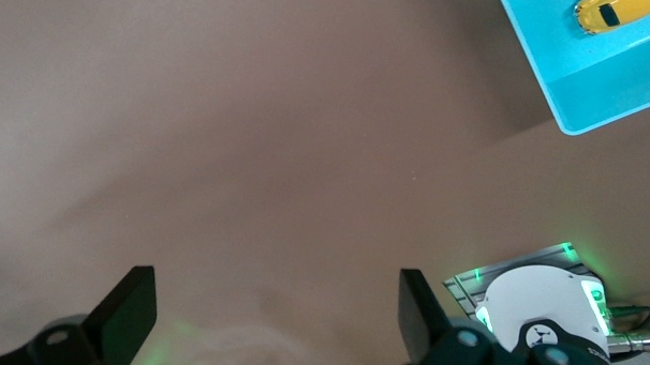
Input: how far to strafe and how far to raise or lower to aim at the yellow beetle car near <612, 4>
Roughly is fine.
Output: 310 mm to the right, 151 mm up
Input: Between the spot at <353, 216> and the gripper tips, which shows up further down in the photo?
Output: the gripper tips
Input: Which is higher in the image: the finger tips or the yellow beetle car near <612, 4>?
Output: the yellow beetle car near <612, 4>
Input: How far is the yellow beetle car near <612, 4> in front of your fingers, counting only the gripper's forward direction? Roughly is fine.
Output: 254 mm
